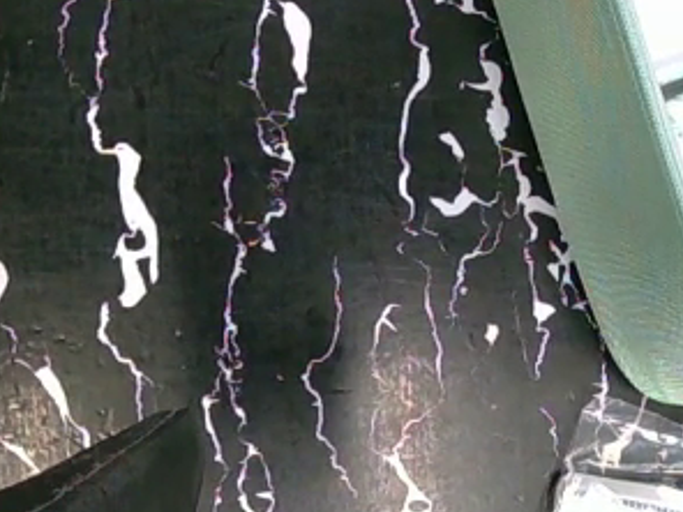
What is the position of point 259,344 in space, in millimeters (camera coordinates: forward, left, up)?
(306, 27, -30)

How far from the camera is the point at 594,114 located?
27.0cm

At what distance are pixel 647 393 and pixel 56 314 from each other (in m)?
0.203

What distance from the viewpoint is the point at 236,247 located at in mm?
307

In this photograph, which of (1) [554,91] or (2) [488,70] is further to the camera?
(2) [488,70]

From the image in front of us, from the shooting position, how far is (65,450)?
11.62 inches

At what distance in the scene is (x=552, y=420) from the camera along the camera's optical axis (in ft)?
1.043

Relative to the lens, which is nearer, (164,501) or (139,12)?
(164,501)

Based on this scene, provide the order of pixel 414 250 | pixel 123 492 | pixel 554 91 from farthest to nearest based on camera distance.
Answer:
pixel 414 250 > pixel 554 91 > pixel 123 492

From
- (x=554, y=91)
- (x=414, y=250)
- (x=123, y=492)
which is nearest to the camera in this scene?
(x=123, y=492)

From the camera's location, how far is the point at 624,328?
0.298m

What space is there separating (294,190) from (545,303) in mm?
98

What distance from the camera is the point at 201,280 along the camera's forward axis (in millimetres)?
305

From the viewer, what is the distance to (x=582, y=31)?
0.263m

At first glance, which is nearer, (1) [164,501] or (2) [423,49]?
(1) [164,501]

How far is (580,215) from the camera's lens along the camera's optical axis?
0.300m

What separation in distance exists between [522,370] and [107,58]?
174 mm

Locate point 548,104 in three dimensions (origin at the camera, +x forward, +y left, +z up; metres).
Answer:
(0.299, -0.069, 0.051)

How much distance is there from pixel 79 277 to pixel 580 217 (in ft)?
0.540

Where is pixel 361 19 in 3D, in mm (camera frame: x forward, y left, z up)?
(318, -8, 81)

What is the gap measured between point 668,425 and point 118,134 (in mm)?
216

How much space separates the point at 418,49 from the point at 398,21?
1.2 cm

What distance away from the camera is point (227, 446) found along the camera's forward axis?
0.302 metres
